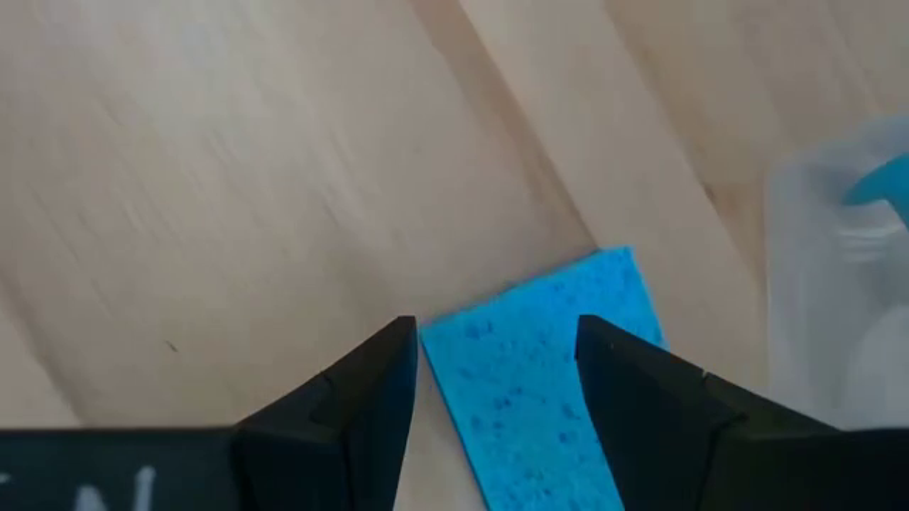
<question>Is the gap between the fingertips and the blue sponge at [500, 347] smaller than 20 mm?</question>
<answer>Yes</answer>
